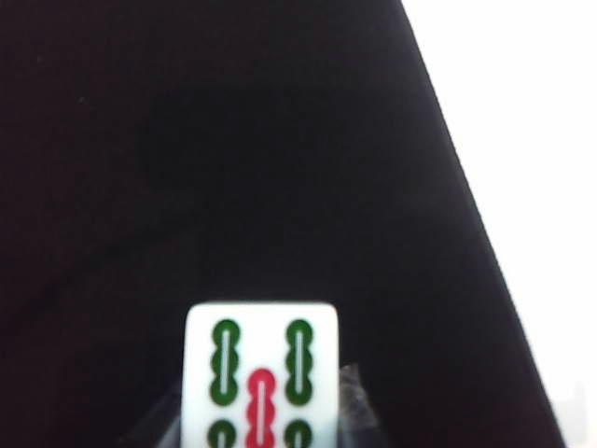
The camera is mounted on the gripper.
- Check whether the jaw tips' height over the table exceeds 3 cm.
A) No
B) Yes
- A)
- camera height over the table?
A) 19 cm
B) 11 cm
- B)
